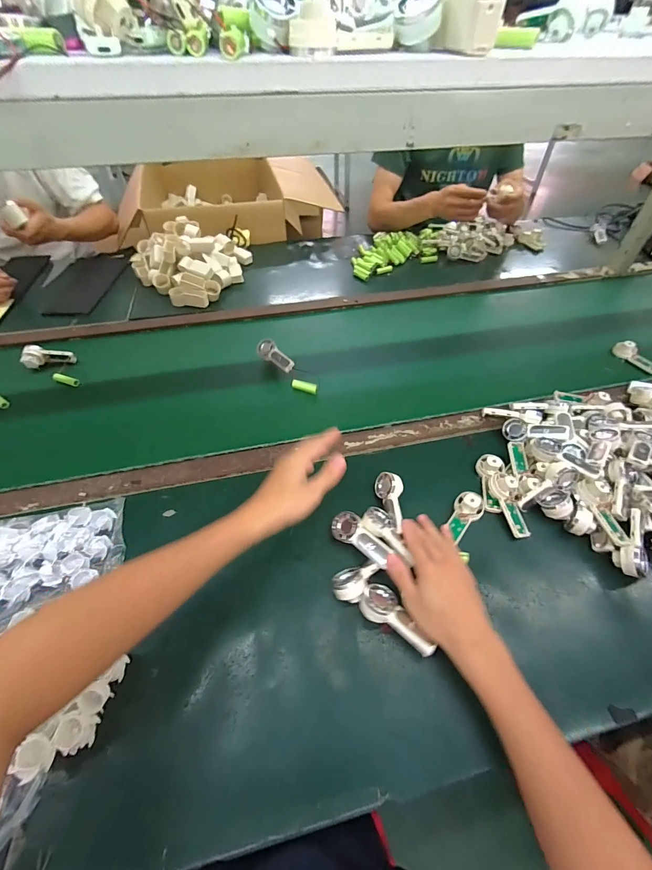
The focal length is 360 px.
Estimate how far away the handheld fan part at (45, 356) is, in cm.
73.4
